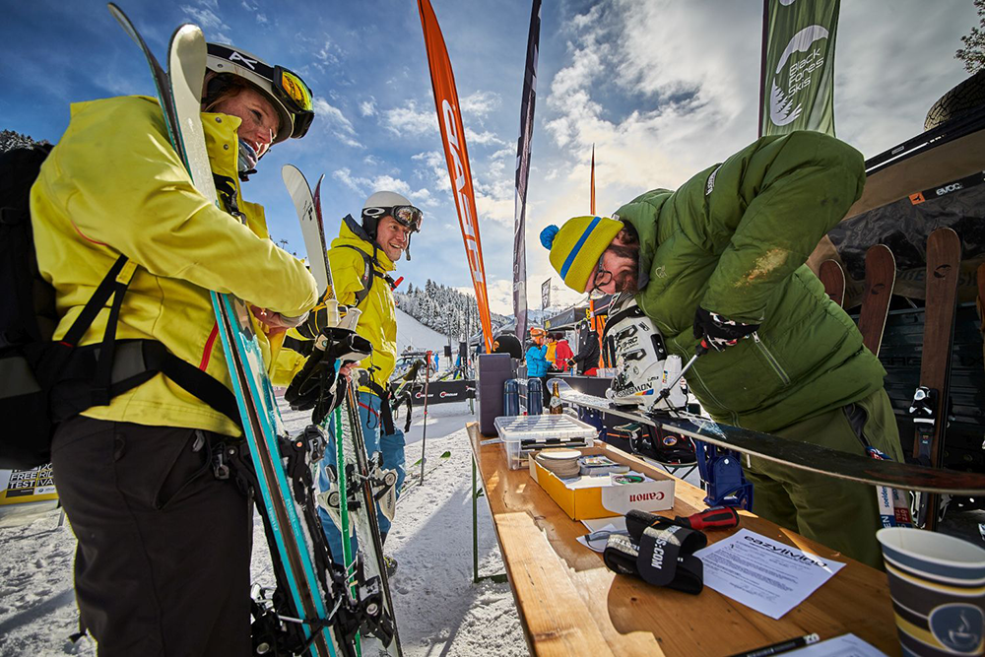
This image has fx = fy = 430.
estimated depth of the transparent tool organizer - 1141 mm.
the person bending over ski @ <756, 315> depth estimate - 941 mm.
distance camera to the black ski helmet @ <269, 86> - 919 mm.
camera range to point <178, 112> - 688 mm.
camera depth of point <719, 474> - 1044 mm.
